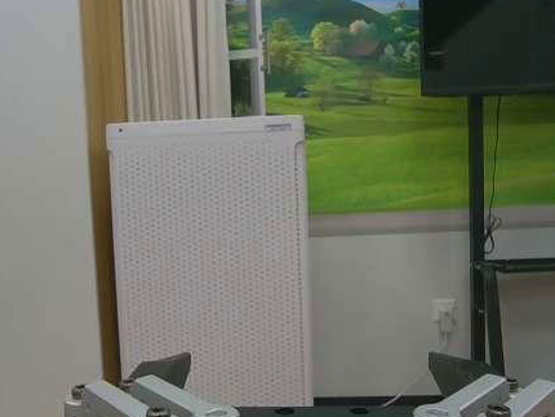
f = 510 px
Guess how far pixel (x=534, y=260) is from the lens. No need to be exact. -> 1.8 metres
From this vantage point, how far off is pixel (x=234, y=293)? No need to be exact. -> 1.4 metres
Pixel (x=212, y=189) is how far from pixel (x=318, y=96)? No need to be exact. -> 0.7 metres
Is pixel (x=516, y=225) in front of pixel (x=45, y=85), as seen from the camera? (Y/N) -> N
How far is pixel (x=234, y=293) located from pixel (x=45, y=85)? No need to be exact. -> 0.8 metres
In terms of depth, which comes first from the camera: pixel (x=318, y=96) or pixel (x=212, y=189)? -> pixel (x=212, y=189)
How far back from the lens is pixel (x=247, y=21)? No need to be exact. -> 2.0 metres
